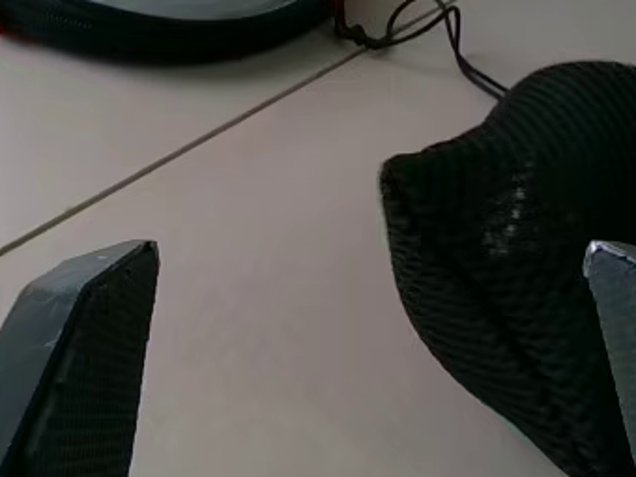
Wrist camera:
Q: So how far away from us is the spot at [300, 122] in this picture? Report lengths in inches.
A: 9.9
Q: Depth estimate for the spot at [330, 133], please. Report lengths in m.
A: 0.250
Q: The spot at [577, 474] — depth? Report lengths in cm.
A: 15.9
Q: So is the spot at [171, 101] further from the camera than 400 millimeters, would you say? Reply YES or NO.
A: NO
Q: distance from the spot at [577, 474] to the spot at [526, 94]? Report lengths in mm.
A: 99
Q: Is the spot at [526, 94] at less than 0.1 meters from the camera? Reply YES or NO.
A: NO
